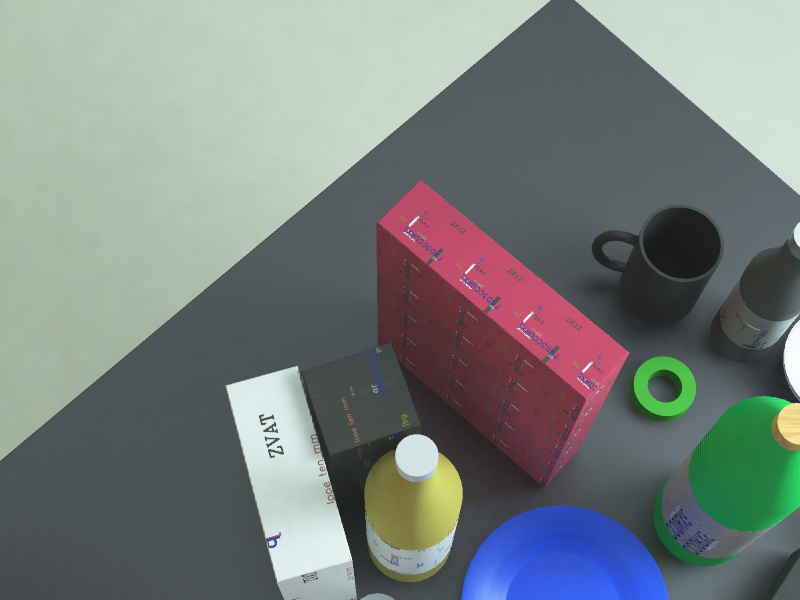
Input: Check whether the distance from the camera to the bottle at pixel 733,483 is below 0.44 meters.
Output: no
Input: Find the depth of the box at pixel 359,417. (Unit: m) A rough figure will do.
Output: 1.0 meters
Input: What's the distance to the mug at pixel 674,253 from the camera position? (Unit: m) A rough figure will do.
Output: 1.3 meters
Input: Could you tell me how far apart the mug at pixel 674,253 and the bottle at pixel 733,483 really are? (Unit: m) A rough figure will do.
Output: 0.4 meters
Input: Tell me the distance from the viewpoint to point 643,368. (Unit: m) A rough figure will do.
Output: 1.3 meters
